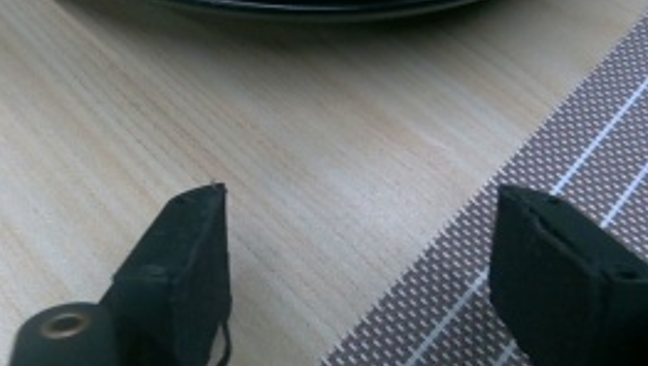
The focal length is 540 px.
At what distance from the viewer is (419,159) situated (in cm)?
12.9

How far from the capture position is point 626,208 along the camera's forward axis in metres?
0.126

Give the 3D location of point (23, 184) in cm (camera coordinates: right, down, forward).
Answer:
(-6.7, 0.0, 11.8)

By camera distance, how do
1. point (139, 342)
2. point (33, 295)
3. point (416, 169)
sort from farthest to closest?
point (416, 169) → point (33, 295) → point (139, 342)

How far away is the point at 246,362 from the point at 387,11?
0.259 ft

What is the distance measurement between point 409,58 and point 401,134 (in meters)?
0.025

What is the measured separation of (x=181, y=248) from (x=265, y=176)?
0.178ft

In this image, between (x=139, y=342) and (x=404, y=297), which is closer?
(x=139, y=342)

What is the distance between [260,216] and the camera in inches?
4.66

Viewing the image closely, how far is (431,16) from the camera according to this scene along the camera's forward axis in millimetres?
154

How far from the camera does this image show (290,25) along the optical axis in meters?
0.147

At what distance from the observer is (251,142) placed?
0.419 feet

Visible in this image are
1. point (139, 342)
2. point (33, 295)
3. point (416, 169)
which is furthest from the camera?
point (416, 169)

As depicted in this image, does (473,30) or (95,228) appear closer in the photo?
(95,228)

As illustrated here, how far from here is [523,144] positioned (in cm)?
13.4

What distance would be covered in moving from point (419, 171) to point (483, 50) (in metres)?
0.045

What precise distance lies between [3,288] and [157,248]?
57mm

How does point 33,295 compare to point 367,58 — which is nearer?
point 33,295

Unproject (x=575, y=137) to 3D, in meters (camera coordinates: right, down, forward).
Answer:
(0.063, -0.011, 0.136)

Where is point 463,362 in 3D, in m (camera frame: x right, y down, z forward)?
(0.027, 0.035, 0.105)

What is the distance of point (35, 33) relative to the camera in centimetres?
13.9

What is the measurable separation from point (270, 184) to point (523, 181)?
0.059 meters

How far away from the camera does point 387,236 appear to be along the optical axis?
11.8 centimetres
